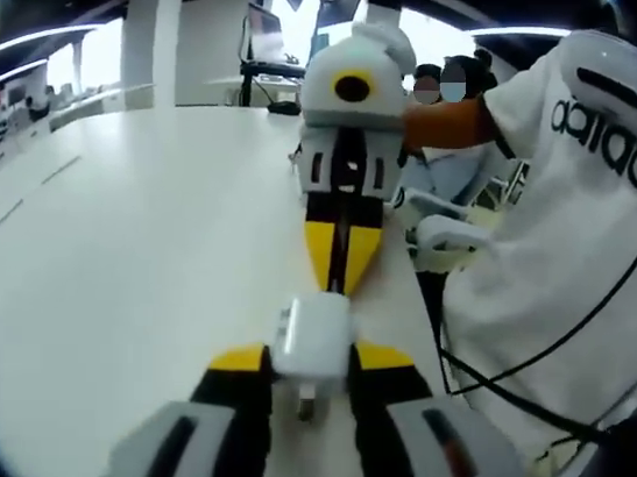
Input: please estimate depth for the point at (143,346)
I need it in cm.
Output: 11.0 centimetres
Input: closer one? the point at (374,305) / the point at (324,368)
Output: The point at (324,368)
Input: Which one is closer up, the point at (170,356) or the point at (127,221)?
Output: The point at (170,356)
Input: Which is nearest the camera out of the point at (157,305) and the point at (236,278)?
Output: The point at (157,305)
Input: Now find how far the point at (170,356) is from the point at (127,221). I need it in cm.
Output: 15.7 centimetres
